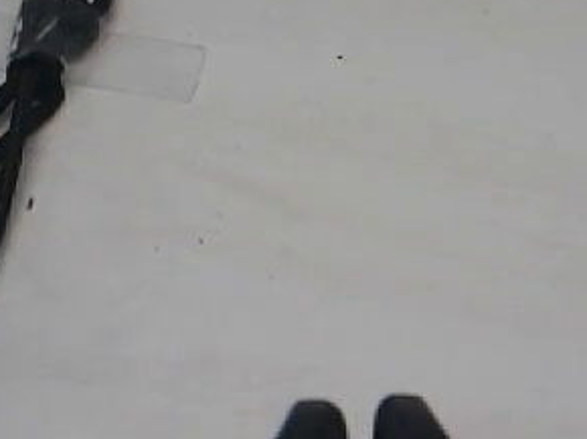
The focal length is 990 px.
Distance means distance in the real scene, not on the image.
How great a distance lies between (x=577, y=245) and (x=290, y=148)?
11.6 centimetres

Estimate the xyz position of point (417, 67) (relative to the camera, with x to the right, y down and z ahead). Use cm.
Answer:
(5.2, -6.3, 41.6)

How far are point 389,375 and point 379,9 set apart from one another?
0.175 meters

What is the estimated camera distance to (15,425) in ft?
1.073

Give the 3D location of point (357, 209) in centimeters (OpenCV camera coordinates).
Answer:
(2.4, -0.4, 37.6)

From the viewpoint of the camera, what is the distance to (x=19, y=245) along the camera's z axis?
0.365m

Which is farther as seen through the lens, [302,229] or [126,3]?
[126,3]

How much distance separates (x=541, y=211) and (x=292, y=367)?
0.376ft

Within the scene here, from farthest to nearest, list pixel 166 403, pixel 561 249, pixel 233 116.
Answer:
1. pixel 233 116
2. pixel 561 249
3. pixel 166 403

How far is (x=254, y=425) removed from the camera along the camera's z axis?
1.074 feet

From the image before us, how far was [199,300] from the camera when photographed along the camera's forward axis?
354mm

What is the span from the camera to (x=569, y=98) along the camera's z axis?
1.338 ft

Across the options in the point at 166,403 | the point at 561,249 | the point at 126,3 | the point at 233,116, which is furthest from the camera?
the point at 126,3

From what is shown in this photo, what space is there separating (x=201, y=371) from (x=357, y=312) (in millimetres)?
58

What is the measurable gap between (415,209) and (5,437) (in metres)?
0.166

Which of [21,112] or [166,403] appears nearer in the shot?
[166,403]

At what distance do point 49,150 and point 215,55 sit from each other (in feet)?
0.261

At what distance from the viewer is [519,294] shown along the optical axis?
0.355 m

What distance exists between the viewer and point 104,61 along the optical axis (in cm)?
41.6

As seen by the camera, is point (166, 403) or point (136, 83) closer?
point (166, 403)

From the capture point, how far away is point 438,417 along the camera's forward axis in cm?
32.9

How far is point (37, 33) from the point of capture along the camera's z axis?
401mm

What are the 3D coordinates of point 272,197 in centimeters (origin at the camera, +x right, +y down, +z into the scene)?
(-0.8, -0.8, 37.9)
